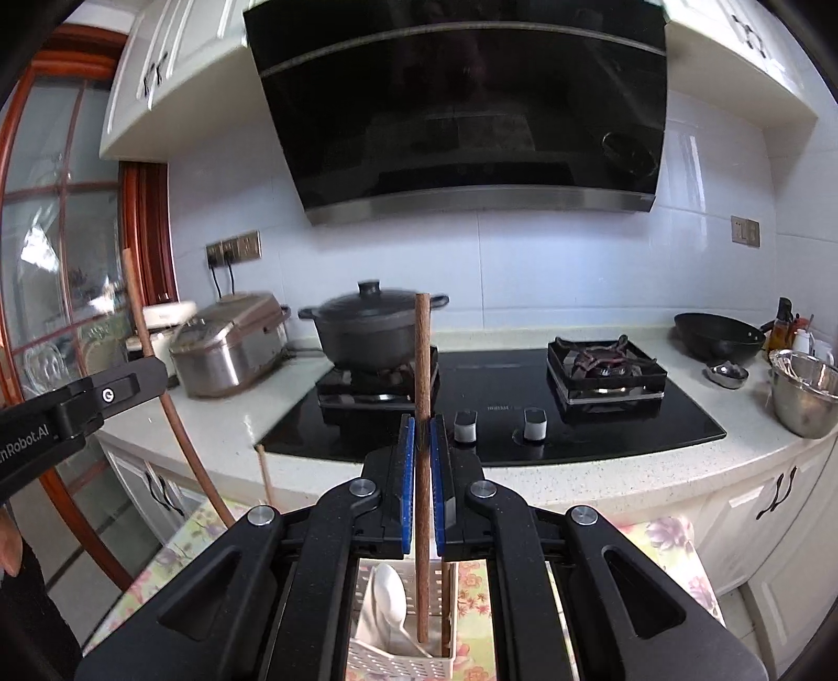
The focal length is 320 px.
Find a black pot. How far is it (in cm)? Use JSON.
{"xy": [365, 329], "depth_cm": 53.1}
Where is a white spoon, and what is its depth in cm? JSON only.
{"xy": [388, 590], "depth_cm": 20.5}
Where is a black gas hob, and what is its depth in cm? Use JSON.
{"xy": [490, 384], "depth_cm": 63.6}
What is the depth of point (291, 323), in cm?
97.6
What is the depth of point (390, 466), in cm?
8.8
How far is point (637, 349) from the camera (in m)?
0.590
